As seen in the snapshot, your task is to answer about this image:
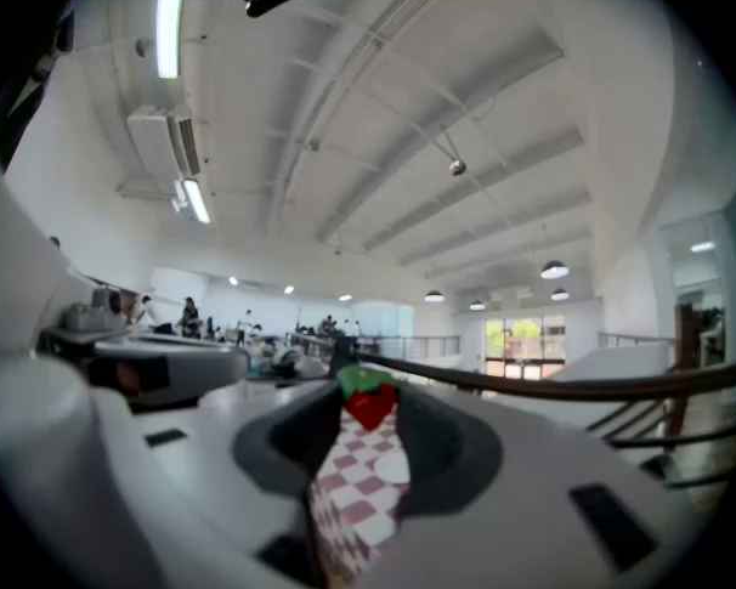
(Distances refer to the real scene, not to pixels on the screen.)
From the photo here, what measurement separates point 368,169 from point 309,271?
2976 mm

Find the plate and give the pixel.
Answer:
(392, 468)

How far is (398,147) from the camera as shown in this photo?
2248 millimetres

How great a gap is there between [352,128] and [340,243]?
3.237 m

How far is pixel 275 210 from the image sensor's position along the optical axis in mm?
3312

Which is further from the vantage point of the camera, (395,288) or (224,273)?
(395,288)

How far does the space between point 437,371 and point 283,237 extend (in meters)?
4.848

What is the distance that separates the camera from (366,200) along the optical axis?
318.2 centimetres

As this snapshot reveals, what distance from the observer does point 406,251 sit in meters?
5.521

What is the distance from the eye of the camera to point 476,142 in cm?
196.9

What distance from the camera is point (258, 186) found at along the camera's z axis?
9.278 ft

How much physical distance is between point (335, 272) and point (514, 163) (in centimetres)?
465.6

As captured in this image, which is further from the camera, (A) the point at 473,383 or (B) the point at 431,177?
(B) the point at 431,177

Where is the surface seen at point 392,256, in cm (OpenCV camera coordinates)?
(81.1, -122.6, 583.8)

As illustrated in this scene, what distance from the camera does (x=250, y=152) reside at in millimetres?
2080

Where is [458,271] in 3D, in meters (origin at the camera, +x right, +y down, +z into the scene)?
(2.913, -0.744, 5.521)

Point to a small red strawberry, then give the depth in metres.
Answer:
(371, 405), 0.095 metres

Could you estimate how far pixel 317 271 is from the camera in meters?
4.828

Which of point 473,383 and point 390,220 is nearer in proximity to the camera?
point 473,383
